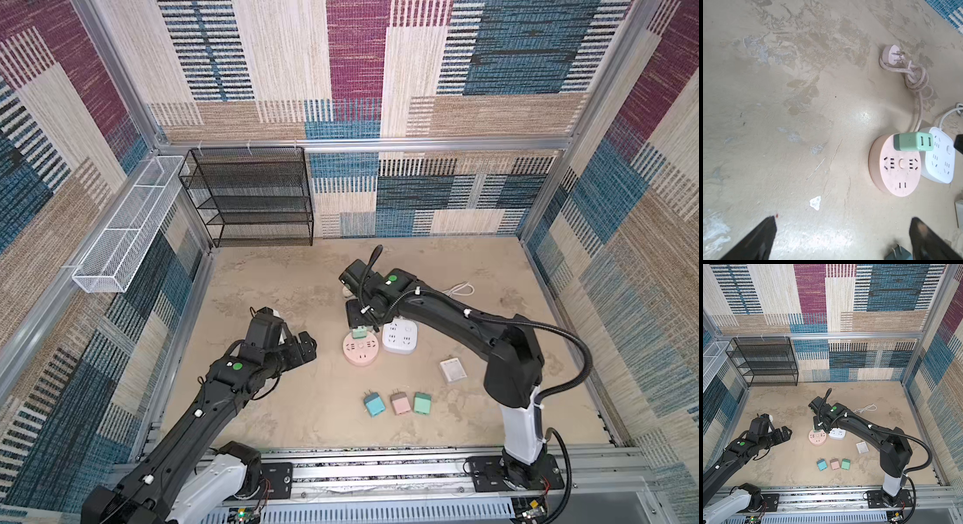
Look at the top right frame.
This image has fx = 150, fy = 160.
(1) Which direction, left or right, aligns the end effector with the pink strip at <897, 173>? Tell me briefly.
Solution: That's right.
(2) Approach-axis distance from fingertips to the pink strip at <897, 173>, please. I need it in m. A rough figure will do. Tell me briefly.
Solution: It's 0.12 metres.
